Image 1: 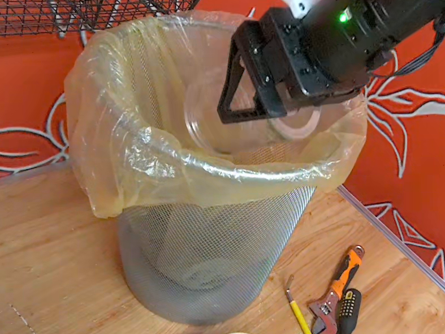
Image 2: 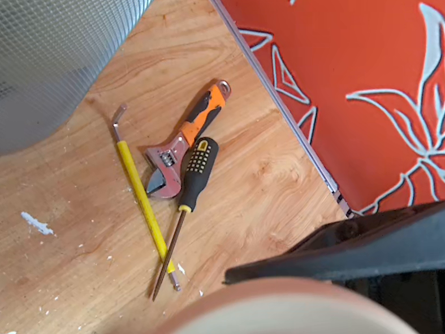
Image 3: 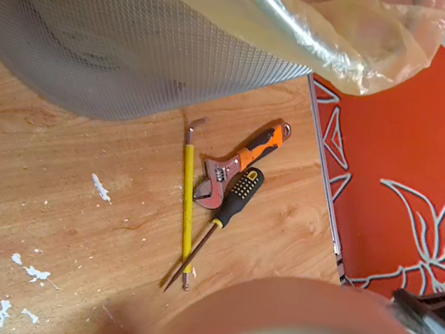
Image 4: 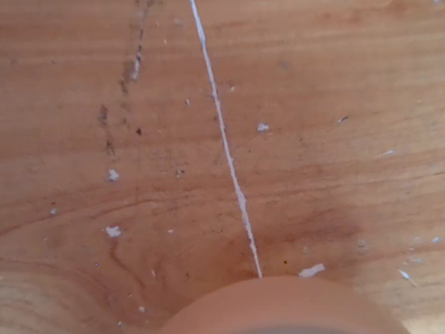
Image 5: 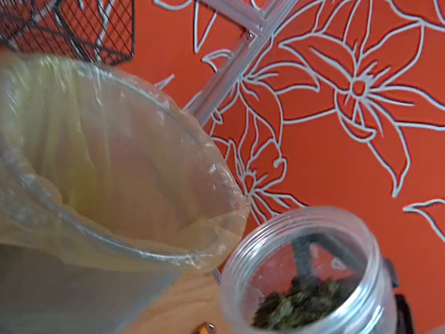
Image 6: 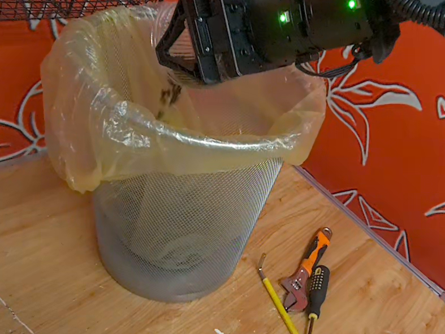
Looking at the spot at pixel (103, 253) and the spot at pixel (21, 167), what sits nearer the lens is the spot at pixel (103, 253).
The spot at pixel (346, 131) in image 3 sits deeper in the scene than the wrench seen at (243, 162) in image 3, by 19.3 cm.
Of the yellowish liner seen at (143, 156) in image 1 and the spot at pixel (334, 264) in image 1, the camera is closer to the yellowish liner seen at (143, 156) in image 1.
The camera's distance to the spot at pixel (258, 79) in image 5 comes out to 86.4 cm.
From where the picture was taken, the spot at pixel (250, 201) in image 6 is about 45.4 cm away.
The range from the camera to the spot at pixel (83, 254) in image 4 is 13.9 cm.
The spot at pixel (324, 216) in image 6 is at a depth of 74.6 cm.
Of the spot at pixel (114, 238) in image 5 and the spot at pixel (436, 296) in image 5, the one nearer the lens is the spot at pixel (114, 238) in image 5.
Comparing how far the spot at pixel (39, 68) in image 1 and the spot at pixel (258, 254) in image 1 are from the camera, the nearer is the spot at pixel (258, 254) in image 1.
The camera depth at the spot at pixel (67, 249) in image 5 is 32.5 cm.
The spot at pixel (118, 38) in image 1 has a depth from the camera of 42.8 cm.
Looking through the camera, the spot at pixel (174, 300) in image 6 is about 53.5 cm away.
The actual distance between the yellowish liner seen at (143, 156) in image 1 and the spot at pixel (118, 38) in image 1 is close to 16.7 cm.
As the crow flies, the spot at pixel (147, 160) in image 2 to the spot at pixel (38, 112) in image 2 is 11.9 cm.
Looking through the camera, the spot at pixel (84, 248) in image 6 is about 57.8 cm away.
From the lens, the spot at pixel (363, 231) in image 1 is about 69.8 cm away.
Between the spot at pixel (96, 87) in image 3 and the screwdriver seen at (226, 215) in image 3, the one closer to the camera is the spot at pixel (96, 87) in image 3.
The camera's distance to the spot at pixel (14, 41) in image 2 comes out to 25.7 cm.
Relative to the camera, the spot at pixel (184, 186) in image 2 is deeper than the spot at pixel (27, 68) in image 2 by 15.9 cm.
